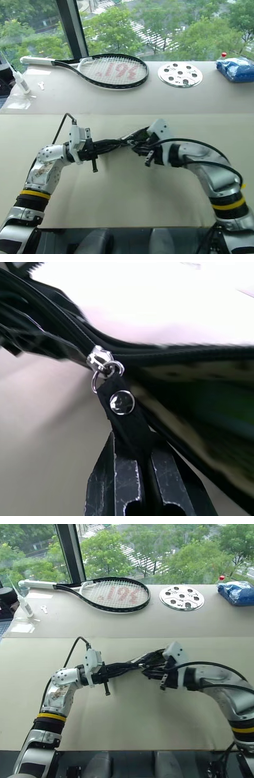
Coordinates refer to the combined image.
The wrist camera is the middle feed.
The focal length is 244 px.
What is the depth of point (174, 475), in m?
0.066
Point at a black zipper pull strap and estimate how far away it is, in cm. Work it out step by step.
Pixel: (126, 414)
Edge pixels: (108, 378), (145, 460)
Span in pixels = √((145 - 108)² + (460 - 378)²) = 90 px
True span ≈ 3.0 cm
Depth = focal length × true span / span in pixels = 244 × 3.0 / 90 = 8.1 cm
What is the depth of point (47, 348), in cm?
12.1
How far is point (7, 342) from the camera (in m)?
0.141
